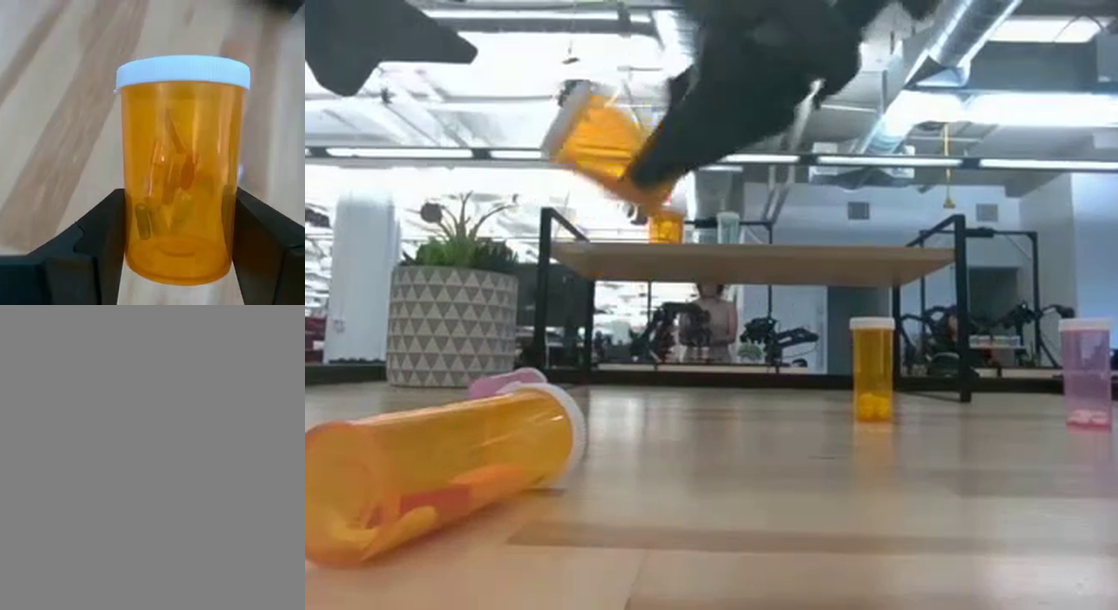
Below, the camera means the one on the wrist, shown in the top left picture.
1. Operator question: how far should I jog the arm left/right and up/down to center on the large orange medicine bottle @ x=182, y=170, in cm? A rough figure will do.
right by 0 cm / up by 2 cm
